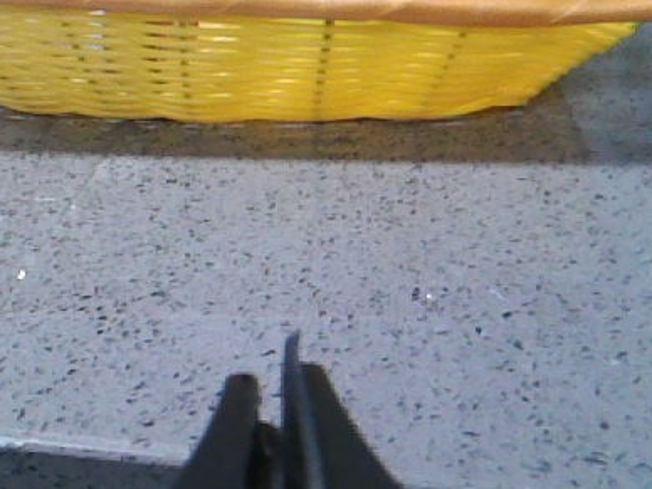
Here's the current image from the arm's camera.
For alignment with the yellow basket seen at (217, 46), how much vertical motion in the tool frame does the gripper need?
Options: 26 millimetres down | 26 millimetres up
26 millimetres up
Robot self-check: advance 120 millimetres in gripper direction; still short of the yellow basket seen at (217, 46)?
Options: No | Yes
Yes
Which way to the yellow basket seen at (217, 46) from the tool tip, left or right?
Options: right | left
left
